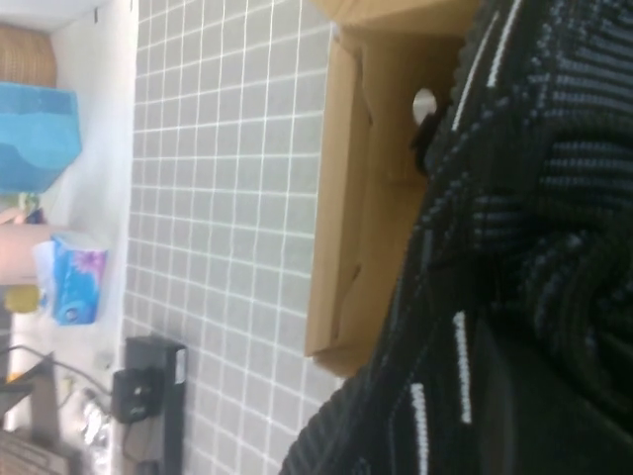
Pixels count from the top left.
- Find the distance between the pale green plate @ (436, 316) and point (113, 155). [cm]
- Not in the image
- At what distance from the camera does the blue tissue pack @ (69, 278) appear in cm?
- 97.6 cm
